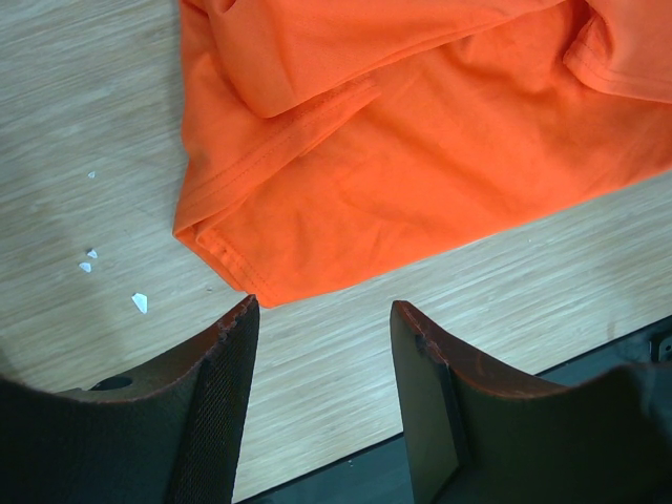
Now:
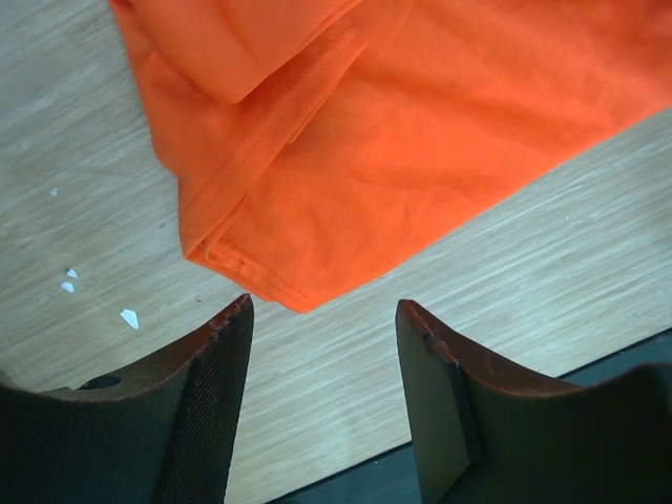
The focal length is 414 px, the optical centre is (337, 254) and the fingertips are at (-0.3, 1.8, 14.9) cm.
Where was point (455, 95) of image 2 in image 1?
[435, 152]
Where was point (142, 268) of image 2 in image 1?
[160, 254]
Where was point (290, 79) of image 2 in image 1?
[313, 105]
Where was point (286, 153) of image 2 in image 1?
[291, 164]
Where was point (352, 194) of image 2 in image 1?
[337, 212]
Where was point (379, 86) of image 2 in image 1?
[379, 129]
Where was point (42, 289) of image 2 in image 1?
[60, 267]
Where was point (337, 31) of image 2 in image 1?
[359, 78]
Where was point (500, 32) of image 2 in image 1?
[478, 112]
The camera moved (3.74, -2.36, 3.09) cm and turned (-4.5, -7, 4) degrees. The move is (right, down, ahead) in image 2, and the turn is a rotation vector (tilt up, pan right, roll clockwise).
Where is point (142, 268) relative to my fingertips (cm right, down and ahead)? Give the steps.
Same point in image 1: (160, 254)
Lens distortion: small
Corrected for the turn = (160, 254) rotated by (4.5, 7, -4) degrees = (216, 232)
Shift in x = 216 - 142 = 74 px
Pixels from centre = 216 - 337 = -121 px
Depth = (focal length * move right - pixels from centre * move ahead) / shift = (414 * 3.74 - (-121) * 3.09) / 74 = (1548.36 - (-373.89)) / 74 = 1922.25 / 74 = 26.0 cm
Right of the camera = (x - centre x) * depth / focal length = (142 - 337) * 26.0 / 414 = -12.2 cm
Down from the camera = (y - centre y) * depth / focal length = (268 - 254) * 26.0 / 414 = 0.9 cm
From the fingertips = (right, down, depth) - fingertips = (-12.2, 0.9, 26.0) - (-0.3, 1.8, 14.9) = (-11.9, -0.9, 11.1) cm
Would closing now pinch that exact spot? no
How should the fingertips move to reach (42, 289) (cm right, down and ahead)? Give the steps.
Same point in image 1: (60, 267)
Lens distortion: small
Corrected for the turn = (60, 267) rotated by (4.5, 7, -4) degrees = (129, 251)
Shift in x = 129 - 42 = 87 px
Pixels from centre = 129 - 337 = -208 px
Depth = (focal length * move right - pixels from centre * move ahead) / shift = (414 * 3.74 - (-208) * 3.09) / 87 = (1548.36 - (-642.72)) / 87 = 2191.08 / 87 = 25.2 cm
Right of the camera: about -18.2 cm
Down from the camera: about 2.2 cm
From the fingertips = (right, down, depth) - fingertips = (-18.2, 2.2, 25.2) - (-0.3, 1.8, 14.9) = (-17.9, 0.4, 10.3) cm
Would closing now pinch that exact spot? no
